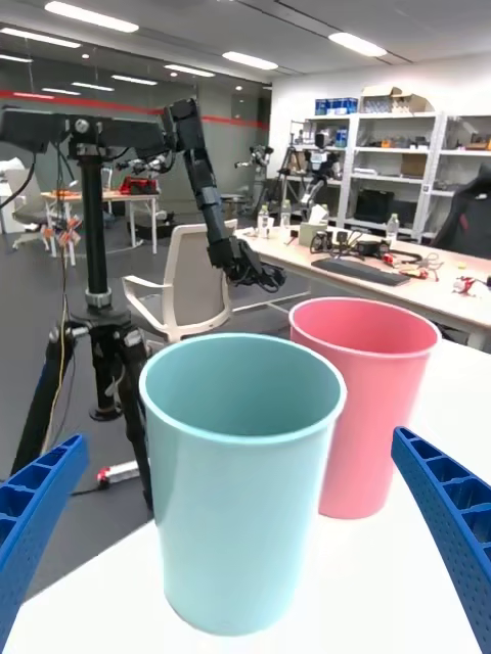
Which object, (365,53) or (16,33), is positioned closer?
(16,33)

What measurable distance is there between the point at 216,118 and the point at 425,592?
27.275ft

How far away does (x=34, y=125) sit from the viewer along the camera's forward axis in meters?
0.559

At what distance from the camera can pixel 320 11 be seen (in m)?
4.813

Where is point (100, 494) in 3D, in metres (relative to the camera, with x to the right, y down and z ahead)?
(-0.543, 0.629, 1.519)

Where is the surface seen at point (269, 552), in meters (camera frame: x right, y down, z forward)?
(0.020, 0.171, 0.306)

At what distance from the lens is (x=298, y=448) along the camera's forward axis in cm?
26.6

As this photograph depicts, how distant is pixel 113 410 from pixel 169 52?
746.1 centimetres

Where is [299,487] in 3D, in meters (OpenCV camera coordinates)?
(0.040, 0.114, 0.287)

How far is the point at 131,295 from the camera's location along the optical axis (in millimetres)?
2015

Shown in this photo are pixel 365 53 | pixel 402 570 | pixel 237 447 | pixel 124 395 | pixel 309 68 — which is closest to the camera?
pixel 237 447

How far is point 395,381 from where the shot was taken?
0.387 m

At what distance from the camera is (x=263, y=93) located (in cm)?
788.1

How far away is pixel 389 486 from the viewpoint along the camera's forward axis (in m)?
0.479

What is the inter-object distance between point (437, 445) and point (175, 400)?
435mm

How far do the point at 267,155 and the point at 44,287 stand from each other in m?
5.183

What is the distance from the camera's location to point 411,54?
6059 millimetres

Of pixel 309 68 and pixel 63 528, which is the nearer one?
pixel 63 528

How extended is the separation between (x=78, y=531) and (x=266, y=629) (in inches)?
48.79

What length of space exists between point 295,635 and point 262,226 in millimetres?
2324

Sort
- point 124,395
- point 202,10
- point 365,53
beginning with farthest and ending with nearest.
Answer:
1. point 365,53
2. point 202,10
3. point 124,395

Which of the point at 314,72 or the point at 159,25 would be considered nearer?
the point at 159,25

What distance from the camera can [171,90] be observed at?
7027 millimetres
